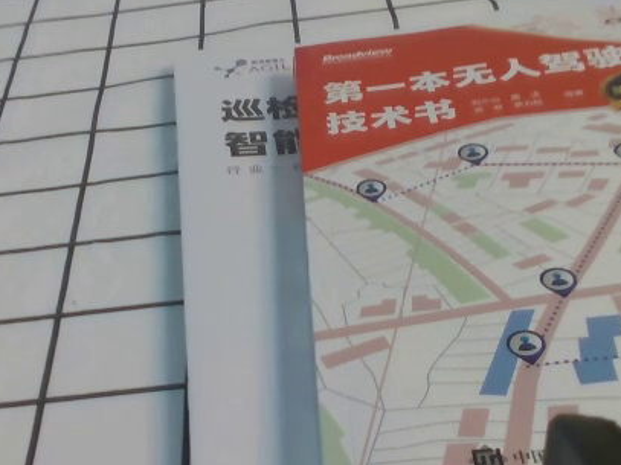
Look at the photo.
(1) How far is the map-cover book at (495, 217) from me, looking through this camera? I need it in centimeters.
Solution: 33.1
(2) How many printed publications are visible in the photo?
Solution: There are two printed publications visible.
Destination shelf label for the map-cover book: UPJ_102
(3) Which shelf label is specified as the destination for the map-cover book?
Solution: The specified destination shelf label is UPJ_102.
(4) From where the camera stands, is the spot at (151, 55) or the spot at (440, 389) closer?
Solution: spot at (440, 389)
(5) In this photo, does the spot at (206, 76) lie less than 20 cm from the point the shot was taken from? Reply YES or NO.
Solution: NO
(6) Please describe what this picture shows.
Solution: The picture shows a book with a red and map-patterned cover partly overlapping a pale publication with Chinese text, on a white surface marked with a grid of dark lines.
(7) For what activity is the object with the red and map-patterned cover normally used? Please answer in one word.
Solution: Reading
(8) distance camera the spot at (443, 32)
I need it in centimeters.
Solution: 43.8
